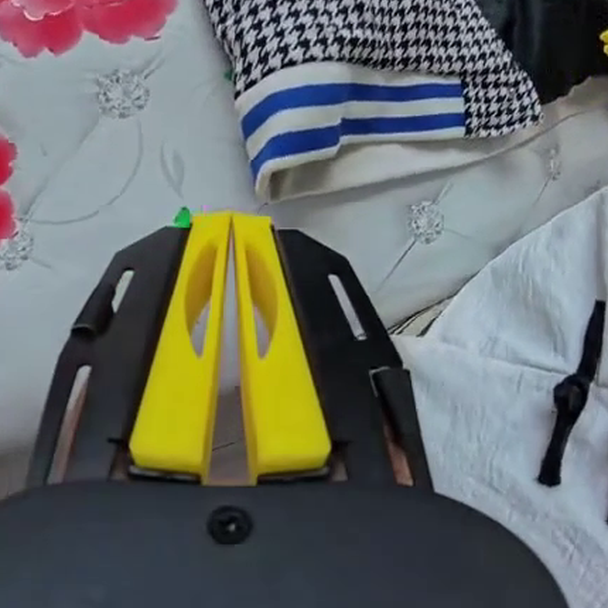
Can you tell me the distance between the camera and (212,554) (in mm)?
49

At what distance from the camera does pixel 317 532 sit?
54 millimetres

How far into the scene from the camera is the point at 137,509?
52 mm

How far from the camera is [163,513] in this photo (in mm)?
52

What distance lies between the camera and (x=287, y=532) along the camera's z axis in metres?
0.053

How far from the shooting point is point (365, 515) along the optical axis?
5.6 cm
